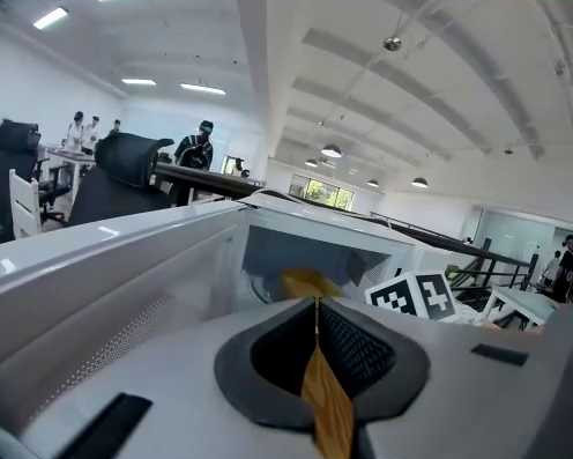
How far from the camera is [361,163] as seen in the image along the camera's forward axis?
5.964 metres

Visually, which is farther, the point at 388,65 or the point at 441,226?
the point at 441,226

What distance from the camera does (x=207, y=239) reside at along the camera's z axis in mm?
169

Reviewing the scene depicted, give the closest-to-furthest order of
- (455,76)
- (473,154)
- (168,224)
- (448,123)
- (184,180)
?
(168,224), (184,180), (455,76), (448,123), (473,154)

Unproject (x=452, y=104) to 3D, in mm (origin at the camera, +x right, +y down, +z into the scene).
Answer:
(3375, -2599, 2093)

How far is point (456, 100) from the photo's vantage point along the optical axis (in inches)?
74.73

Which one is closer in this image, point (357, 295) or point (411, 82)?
point (357, 295)

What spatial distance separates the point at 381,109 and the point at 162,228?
5.345 metres

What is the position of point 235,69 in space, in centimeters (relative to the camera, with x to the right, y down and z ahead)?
(-150.5, -403.4, 347.7)

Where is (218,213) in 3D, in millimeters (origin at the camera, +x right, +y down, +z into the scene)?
(-70, -16, 178)

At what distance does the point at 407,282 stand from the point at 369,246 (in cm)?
15.4

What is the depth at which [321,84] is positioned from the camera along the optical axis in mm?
3461

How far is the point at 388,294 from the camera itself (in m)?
0.167

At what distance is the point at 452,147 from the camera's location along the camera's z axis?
3543 millimetres

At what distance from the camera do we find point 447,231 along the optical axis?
432.7cm

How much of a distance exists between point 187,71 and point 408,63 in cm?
549.5

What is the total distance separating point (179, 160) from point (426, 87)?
14.272 feet

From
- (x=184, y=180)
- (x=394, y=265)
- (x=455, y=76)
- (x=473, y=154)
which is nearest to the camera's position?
(x=394, y=265)

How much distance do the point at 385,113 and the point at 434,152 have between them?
7.390ft

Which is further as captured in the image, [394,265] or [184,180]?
[184,180]

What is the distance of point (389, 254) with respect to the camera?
31.9cm

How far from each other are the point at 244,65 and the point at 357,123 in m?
3.613

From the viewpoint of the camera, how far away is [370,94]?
3.120 metres
